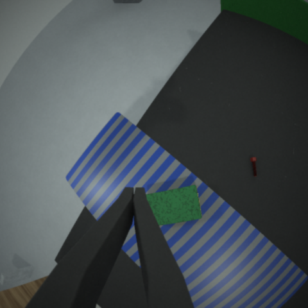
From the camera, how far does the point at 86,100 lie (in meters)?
1.659

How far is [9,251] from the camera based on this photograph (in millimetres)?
1588

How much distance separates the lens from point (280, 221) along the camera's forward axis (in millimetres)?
290

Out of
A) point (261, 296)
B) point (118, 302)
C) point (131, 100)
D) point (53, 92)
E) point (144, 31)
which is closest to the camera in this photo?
point (261, 296)

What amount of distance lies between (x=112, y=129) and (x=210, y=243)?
1.209 feet

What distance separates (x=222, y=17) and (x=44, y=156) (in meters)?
1.980

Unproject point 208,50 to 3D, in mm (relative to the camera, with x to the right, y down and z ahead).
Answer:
(158, -298, 426)

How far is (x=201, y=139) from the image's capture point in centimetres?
37.9

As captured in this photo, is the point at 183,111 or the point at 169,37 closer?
the point at 183,111

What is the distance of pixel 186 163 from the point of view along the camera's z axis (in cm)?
37.6

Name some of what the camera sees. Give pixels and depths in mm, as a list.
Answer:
- sponge (175,205): 328 mm
- bolt (254,165): 326 mm

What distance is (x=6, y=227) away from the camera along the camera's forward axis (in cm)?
168.0

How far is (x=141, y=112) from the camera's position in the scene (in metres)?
1.447

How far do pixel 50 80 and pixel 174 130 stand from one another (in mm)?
2367

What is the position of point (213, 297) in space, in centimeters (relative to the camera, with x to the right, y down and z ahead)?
(13.9, 32.7, 28.5)

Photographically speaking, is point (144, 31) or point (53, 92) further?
point (53, 92)

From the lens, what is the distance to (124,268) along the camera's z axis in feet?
1.168

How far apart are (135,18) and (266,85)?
224.2cm
